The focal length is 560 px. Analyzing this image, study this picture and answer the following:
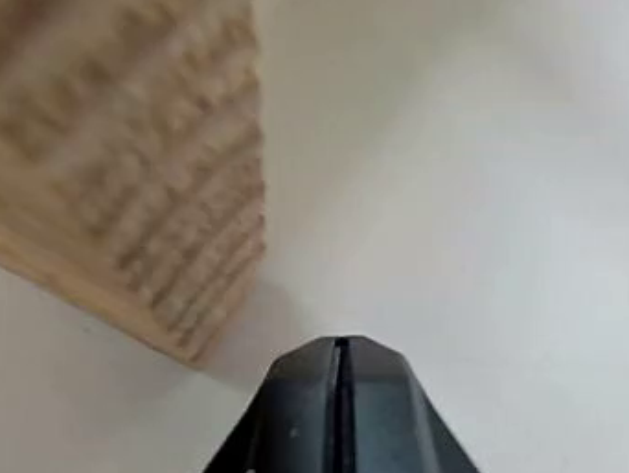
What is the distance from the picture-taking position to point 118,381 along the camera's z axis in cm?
9.9

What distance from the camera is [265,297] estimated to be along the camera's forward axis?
109 millimetres

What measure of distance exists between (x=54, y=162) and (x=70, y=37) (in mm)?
12

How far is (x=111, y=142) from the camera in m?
0.064

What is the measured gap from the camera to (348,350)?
74mm

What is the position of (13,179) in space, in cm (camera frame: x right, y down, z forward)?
(-3.0, -0.5, 6.0)

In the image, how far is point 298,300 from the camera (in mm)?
106

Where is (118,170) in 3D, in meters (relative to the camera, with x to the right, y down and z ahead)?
(-0.022, -0.007, 0.069)

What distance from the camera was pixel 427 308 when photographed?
0.103m

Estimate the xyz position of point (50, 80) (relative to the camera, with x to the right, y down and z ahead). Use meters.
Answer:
(-0.023, -0.013, 0.054)

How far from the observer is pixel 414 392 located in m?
0.069

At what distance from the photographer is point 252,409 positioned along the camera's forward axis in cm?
6.8

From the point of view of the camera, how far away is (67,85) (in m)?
0.056
